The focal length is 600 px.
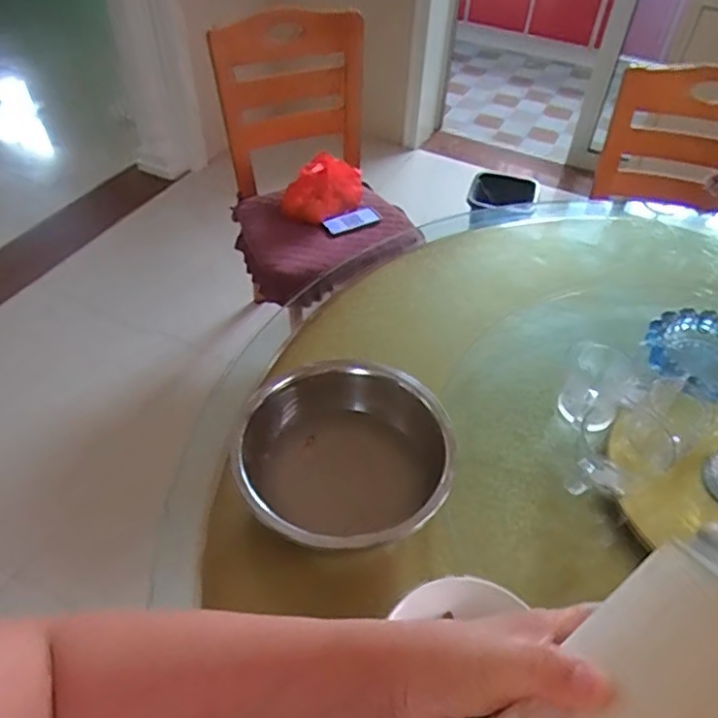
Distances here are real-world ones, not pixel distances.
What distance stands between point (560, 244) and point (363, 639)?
1.001 m

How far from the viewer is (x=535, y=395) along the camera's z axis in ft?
2.946

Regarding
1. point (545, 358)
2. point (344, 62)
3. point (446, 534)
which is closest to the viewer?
point (446, 534)

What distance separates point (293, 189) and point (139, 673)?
145.3 centimetres

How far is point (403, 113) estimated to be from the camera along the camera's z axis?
2626 mm

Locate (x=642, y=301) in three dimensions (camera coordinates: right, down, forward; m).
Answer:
(0.510, -0.104, 1.074)

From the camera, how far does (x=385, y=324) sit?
0.984 metres

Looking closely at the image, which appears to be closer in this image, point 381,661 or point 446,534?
point 381,661

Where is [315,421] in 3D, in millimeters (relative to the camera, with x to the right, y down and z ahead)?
(-56, 81, 773)

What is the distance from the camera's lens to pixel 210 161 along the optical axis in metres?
2.586

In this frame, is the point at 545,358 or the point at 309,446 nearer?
the point at 309,446

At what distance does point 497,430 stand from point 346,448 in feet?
0.738

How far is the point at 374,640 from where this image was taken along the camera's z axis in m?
0.303

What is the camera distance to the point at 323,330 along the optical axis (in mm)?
960

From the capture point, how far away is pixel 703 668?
0.228 meters

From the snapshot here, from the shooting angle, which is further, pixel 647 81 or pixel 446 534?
pixel 647 81

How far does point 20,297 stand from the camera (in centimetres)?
210.3

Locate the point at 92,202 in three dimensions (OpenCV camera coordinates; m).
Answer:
(-1.127, -0.663, 2.529)

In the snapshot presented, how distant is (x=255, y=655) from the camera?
30.9cm

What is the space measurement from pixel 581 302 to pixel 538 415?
261 mm

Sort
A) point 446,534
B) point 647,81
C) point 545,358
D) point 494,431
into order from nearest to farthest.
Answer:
point 446,534
point 494,431
point 545,358
point 647,81

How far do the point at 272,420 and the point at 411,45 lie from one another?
2.179 m

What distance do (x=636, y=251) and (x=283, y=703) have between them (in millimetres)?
1082
